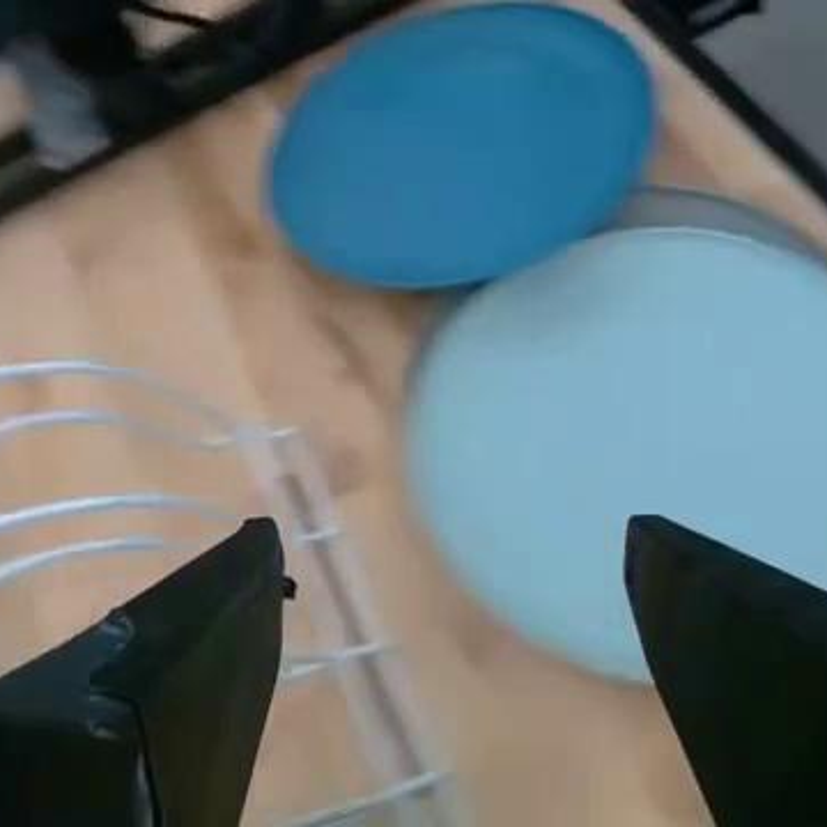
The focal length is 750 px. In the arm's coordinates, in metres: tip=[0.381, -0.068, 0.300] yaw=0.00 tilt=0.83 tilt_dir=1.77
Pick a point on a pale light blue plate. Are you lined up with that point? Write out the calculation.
Pale light blue plate: pixel (683, 449)
Going straight down, the gripper lands at: (536, 722)
Gap right in the image ≈ 0.094 m
Gap up in the image ≈ 0.142 m
Image right, in the arm's axes = (cos(yaw), sin(yaw)) = (cos(0.00), sin(0.00)) = (1.000, 0.000)
Image up, in the arm's axes = (-sin(yaw), cos(yaw)) = (0.000, 1.000)
Move = gap right * image right + gap up * image up = 0.094 * (1.000, 0.000) + 0.142 * (0.000, 1.000) = (0.094, 0.142) m
Goal = tip + move = (0.381, -0.068) + (0.094, 0.142) = (0.475, 0.074) m
Length of the move = sqrt(0.094^2 + 0.142^2) = 0.170 m
Lined up (within 0.02 m)? 0.170 >= 0.02, so no
